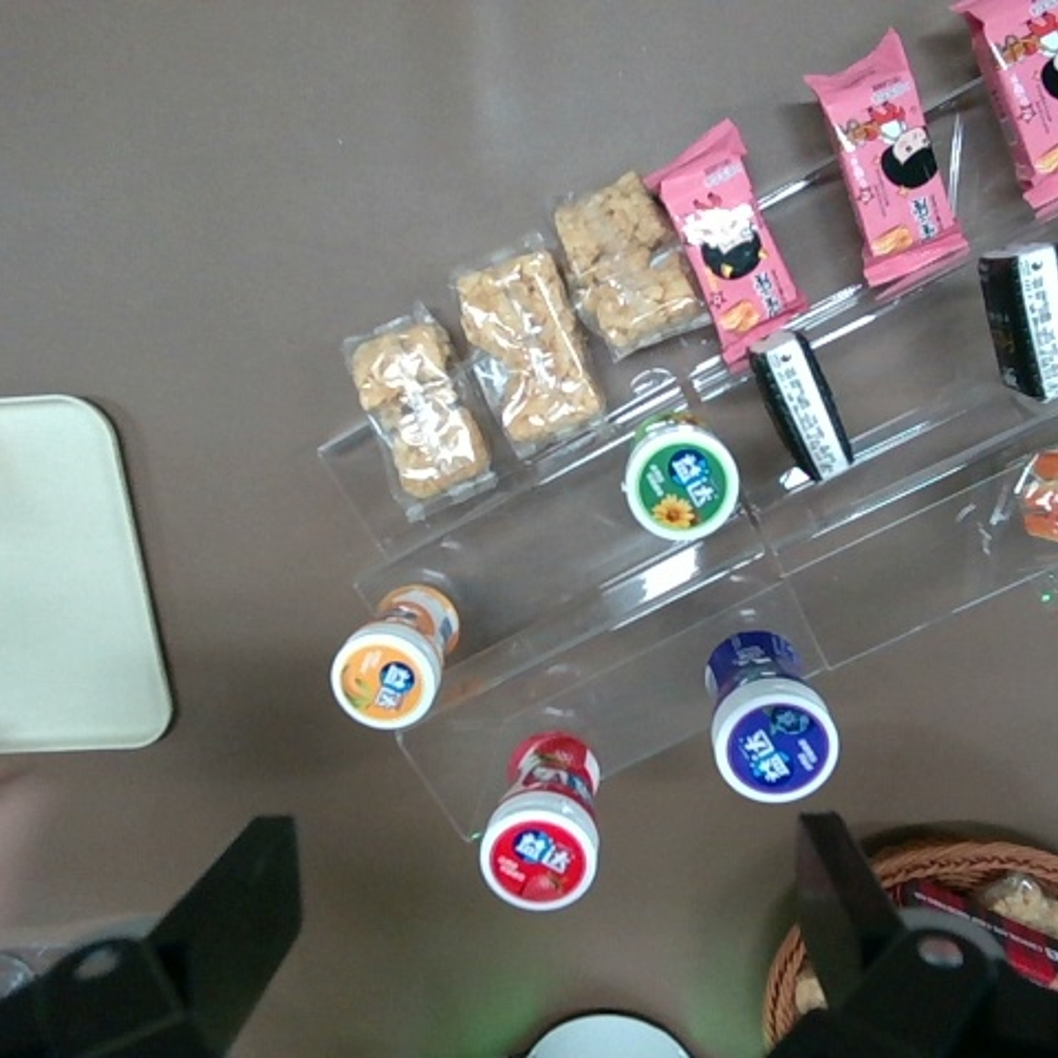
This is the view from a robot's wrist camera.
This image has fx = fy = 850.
Question: Am I right that the lid at 772,728 is wider than 2.5 centimetres?
A: Yes
B: No
Answer: A: Yes

Question: distance camera the lid at 772,728
A: 37.6 centimetres
B: 20.6 centimetres
C: 125.1 centimetres
D: 68.5 centimetres
Answer: A: 37.6 centimetres

